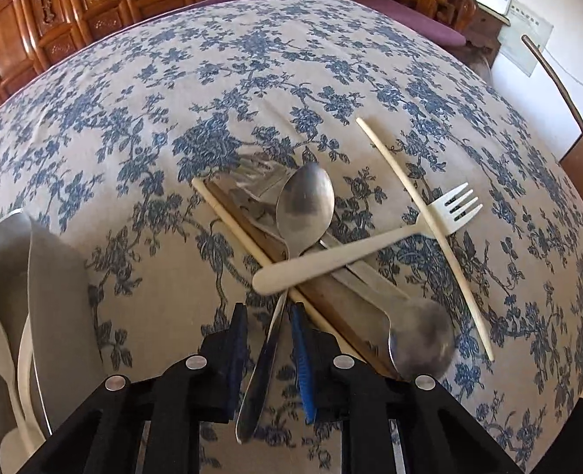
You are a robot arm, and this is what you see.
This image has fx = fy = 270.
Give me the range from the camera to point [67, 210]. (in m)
0.151m
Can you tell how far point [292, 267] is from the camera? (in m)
0.131m
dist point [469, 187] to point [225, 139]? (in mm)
191mm
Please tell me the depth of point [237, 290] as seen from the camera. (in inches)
5.3in
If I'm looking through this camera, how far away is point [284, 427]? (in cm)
10.4cm
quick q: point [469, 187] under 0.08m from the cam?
nope
